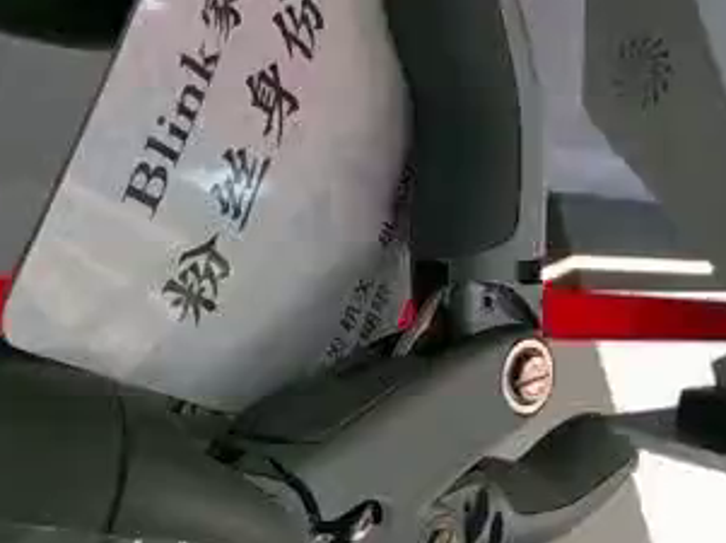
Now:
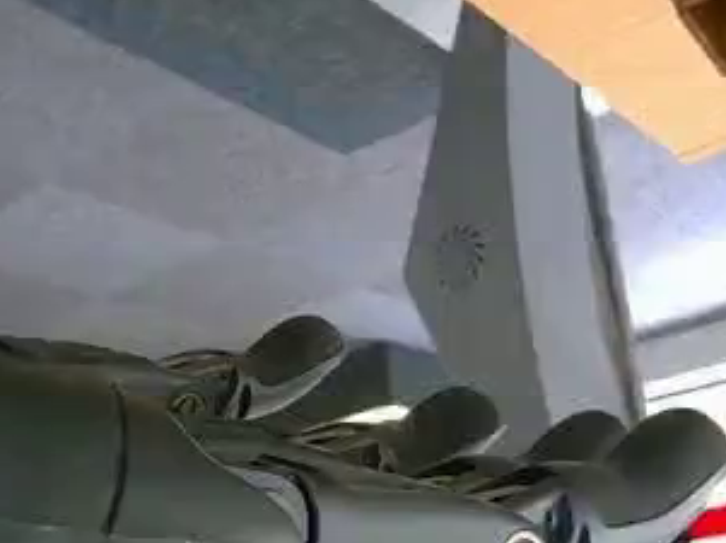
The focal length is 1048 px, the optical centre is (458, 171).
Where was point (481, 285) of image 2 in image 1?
[676, 99]
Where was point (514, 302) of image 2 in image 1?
[719, 110]
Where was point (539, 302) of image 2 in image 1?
out of view
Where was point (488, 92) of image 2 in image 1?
out of view
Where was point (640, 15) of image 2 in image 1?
out of view
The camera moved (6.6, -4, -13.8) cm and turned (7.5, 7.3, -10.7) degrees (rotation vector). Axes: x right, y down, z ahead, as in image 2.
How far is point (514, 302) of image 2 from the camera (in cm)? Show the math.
Same point in image 1: (719, 110)
Lens distortion: small
Without the rotation = (719, 110) rotated by (-7.5, -7.3, 10.7) degrees = (576, 283)
Parallax in x = 576 - 514 = 62 px
Pixels from centre = 576 - 458 = 118 px
Depth = (focal length × move right - pixels from centre × move ahead) / parallax = (1048 × 6.6 - 118 × (-13.8)) / 62 = (6916.8 - (-1628.4)) / 62 = 8545.2 / 62 = 137.8 cm
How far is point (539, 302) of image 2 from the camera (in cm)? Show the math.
Same point in image 1: out of view, so can't triangulate
Depth ≈ 136.8 cm
